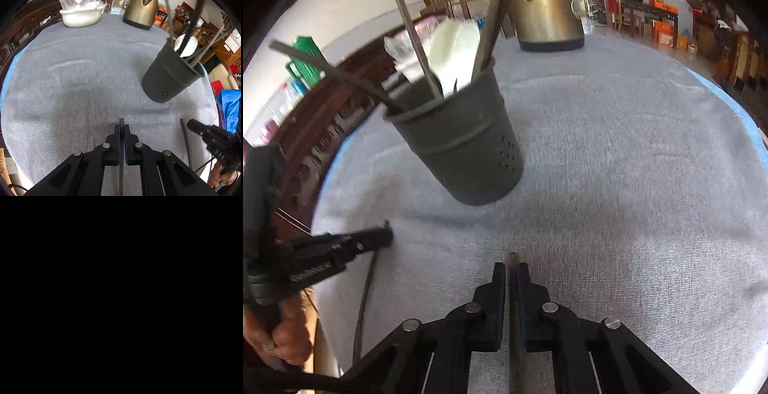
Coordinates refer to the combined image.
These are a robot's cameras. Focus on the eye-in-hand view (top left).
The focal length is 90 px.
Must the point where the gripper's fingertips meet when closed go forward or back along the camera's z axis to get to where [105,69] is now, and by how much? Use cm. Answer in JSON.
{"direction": "forward", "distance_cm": 3.9}

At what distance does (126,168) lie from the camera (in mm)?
112

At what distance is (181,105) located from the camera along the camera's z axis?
7.22 inches

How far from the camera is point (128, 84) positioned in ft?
0.55

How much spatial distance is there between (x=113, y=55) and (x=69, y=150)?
204mm

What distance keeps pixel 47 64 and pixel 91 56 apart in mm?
105

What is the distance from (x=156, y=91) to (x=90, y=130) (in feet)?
0.39

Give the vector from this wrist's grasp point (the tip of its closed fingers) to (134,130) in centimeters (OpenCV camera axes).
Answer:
(2.2, 0.7, 0.6)

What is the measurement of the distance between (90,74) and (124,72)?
6.5 cm

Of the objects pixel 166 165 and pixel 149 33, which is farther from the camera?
pixel 149 33

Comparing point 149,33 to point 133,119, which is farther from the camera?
point 149,33

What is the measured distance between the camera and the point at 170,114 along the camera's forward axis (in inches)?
6.50

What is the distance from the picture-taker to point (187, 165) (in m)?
0.13

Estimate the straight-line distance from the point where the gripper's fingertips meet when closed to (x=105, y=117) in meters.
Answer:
0.03

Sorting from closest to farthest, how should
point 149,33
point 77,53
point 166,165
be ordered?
point 166,165 < point 77,53 < point 149,33

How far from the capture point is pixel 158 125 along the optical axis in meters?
0.15

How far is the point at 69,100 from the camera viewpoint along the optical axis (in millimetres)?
131

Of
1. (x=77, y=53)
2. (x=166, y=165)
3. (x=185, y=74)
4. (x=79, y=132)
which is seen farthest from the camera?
(x=77, y=53)

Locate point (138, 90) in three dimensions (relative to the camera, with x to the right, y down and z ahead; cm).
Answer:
(3.3, -2.5, 16.9)

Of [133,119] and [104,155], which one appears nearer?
[104,155]

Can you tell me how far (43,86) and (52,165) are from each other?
5.42 inches

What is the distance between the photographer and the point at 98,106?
0.455 ft

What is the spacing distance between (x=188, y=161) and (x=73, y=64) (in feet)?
1.07

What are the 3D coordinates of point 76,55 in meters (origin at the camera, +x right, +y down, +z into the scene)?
(-0.097, -0.104, 0.167)

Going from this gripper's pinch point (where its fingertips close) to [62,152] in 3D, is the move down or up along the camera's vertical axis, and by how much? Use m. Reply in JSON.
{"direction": "down", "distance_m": 0.034}

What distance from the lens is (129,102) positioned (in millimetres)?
153

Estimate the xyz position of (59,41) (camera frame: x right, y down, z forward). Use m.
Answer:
(-0.174, -0.180, 0.178)
